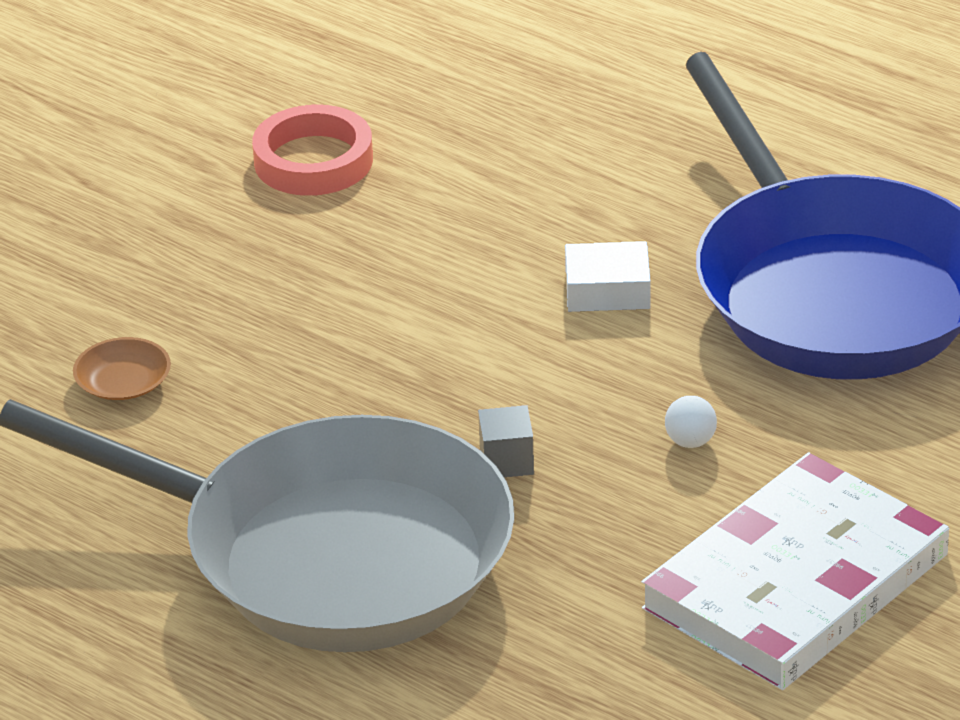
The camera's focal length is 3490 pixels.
> Compared to 0.1 m, is the ball @ (x=690, y=421) wider?
Options: Yes | No
No
> Can I get the width of the cube @ (x=507, y=439)?
Options: 0.04 m | 0.08 m
0.04 m
> Grasp planning: width of the roll of tape @ (x=312, y=173)?
Options: 0.10 m | 0.18 m
0.10 m
> Estimate the real-world distance between the roll of tape @ (x=312, y=173) and the book @ (x=795, y=569).
Options: 0.12 m | 0.64 m | 0.21 m | 0.37 m
0.64 m
> Tell me the distance between the ball @ (x=690, y=421) and the cube @ (x=507, y=439).
Options: 0.14 m | 0.27 m
0.14 m
